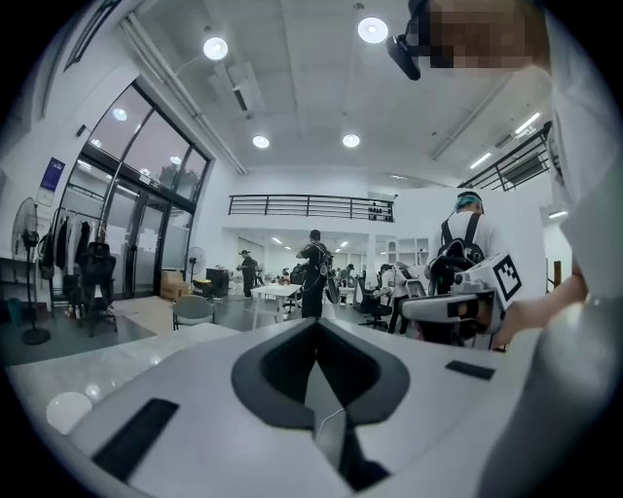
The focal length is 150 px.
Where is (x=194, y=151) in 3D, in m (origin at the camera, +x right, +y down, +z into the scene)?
(-3.801, -3.066, 3.325)

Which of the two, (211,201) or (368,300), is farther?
(211,201)

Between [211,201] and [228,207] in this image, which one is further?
[228,207]

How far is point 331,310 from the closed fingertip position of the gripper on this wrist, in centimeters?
418.6

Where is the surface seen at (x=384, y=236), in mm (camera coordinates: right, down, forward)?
(2426, -409, 4832)

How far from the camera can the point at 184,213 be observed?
11.286ft

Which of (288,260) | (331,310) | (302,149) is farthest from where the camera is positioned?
(288,260)

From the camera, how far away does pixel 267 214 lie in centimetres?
512.5

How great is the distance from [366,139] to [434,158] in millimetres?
3073

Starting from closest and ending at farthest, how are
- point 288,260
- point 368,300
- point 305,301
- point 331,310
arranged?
1. point 305,301
2. point 368,300
3. point 331,310
4. point 288,260

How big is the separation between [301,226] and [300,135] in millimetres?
3313

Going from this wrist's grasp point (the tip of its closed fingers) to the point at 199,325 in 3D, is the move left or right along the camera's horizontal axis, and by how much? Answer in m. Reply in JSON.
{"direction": "left", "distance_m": 0.714}

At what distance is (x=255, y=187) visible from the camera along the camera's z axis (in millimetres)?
5326

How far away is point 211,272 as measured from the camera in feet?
12.49

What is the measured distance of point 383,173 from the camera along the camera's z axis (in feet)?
17.30

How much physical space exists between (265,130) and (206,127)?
197.9 centimetres

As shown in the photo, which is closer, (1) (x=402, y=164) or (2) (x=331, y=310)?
(2) (x=331, y=310)

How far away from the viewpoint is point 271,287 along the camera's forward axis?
7.718 feet

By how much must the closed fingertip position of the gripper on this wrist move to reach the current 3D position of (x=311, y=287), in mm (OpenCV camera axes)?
(-60, 558, 2147)

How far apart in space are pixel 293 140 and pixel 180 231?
481.7 centimetres

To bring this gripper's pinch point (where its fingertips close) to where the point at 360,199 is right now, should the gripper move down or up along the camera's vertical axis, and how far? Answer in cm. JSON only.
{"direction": "up", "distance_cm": 184.7}

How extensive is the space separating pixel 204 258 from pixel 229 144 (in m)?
4.11

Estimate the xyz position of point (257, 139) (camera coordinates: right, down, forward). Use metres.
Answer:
(-1.848, -3.495, 3.889)

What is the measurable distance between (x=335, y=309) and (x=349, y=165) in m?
5.23

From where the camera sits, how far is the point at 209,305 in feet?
4.29

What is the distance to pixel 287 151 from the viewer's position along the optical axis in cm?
508.9

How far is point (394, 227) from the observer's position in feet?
15.38
